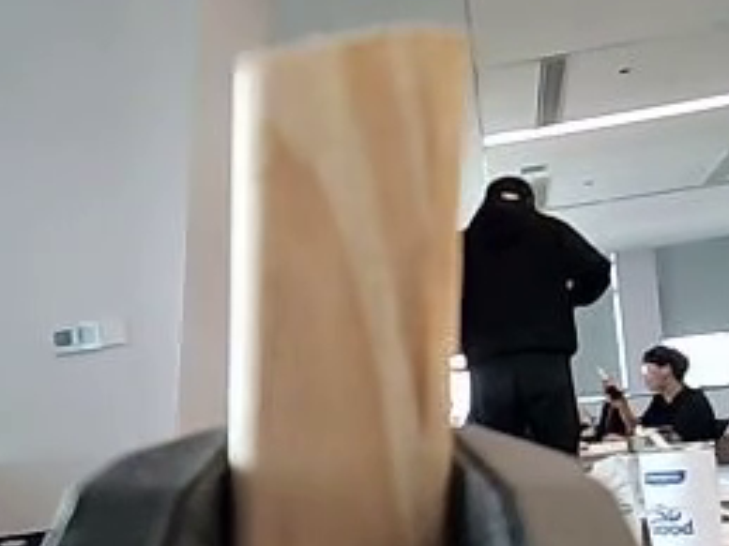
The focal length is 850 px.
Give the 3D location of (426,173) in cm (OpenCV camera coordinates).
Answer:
(0.6, -0.9, 8.6)

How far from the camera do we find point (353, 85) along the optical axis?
3.41 inches

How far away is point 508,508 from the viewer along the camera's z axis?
2.82 inches

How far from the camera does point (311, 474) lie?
0.269 feet

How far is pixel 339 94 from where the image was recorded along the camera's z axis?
0.086m

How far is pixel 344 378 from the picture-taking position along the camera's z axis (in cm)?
8.3

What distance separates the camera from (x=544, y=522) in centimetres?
7.0

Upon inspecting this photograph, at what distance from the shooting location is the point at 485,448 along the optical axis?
85mm

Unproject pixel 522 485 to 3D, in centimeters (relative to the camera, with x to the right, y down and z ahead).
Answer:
(1.4, 1.9, 7.5)

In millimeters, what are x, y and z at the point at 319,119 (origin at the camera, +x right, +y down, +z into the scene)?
(-4, -14, 86)

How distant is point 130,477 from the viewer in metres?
0.077

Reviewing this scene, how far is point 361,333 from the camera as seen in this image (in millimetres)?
83
